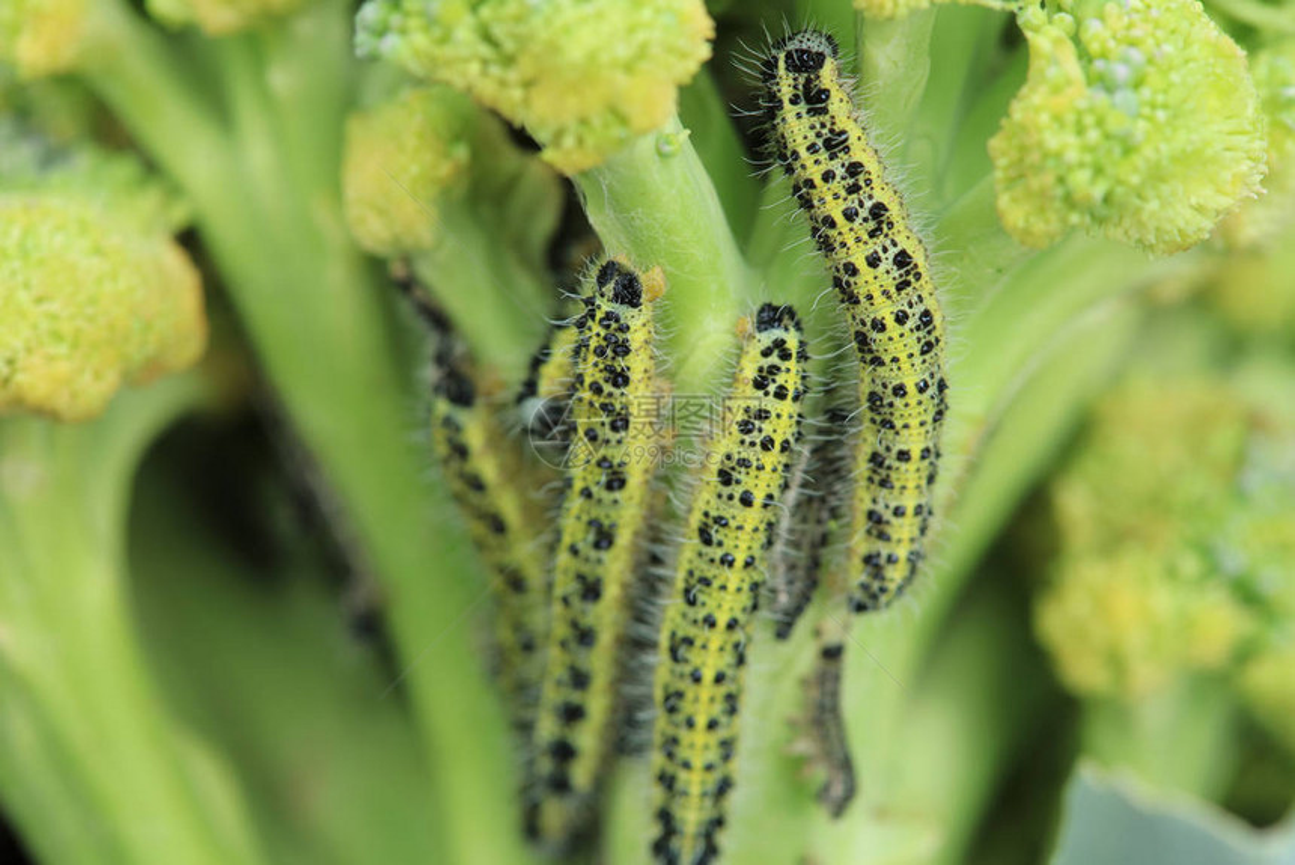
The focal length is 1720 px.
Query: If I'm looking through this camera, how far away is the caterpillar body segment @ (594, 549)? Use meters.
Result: 0.099 meters
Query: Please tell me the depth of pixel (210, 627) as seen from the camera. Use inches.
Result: 5.1 inches
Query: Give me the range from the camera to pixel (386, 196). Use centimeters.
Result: 9.8 centimeters
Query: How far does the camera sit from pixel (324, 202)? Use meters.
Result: 0.105 meters
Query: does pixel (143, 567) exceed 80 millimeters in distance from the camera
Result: yes
